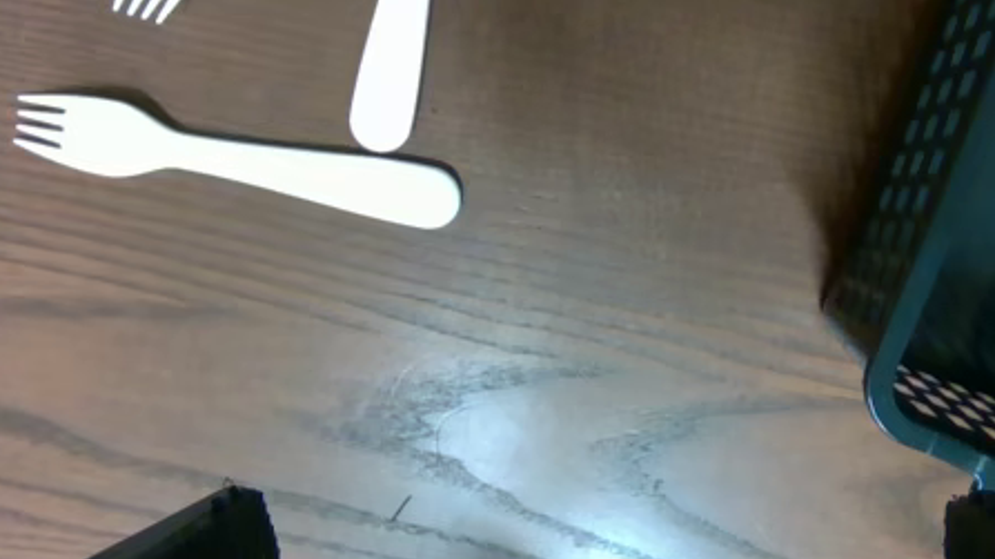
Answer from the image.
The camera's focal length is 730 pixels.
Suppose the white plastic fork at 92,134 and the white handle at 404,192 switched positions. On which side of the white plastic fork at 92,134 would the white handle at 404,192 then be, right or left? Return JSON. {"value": "left"}
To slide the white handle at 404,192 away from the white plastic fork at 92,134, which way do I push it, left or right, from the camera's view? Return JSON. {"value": "right"}
